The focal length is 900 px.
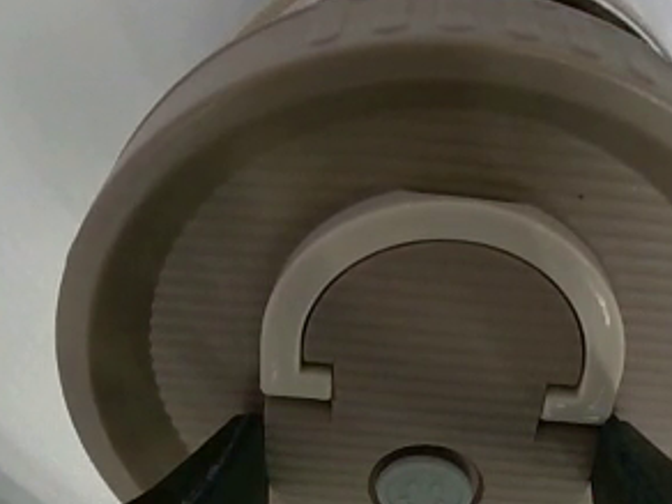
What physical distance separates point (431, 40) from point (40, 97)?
13.7cm

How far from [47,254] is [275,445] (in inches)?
4.42

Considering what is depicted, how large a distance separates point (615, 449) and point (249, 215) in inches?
2.39

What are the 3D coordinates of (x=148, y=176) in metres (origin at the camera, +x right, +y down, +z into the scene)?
(-0.024, -0.010, 0.123)

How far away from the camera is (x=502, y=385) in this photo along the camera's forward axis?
0.433ft

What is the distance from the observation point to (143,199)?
125 mm

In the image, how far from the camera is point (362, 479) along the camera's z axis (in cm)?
14.5

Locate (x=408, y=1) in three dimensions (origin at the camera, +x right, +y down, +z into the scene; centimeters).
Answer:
(1.0, -3.2, 11.9)

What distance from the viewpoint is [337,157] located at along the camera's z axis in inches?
4.78

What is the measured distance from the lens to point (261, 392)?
0.14m

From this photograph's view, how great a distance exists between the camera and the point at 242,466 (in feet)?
0.40

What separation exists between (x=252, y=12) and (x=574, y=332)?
0.12 metres

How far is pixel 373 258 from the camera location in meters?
0.12

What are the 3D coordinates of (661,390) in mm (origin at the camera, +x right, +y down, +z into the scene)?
(51, 22, 135)

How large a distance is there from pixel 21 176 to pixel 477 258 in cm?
14.2

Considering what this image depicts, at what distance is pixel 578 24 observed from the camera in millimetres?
118

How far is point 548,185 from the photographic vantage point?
0.12 metres

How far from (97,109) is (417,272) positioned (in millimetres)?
124
